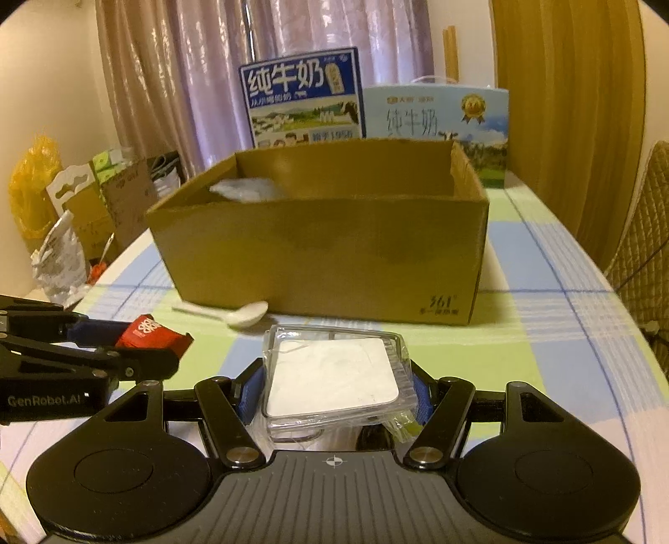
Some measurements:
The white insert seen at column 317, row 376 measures 48 millimetres across.
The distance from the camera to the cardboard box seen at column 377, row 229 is 241 millimetres.
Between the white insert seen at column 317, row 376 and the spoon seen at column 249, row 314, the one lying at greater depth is the spoon.
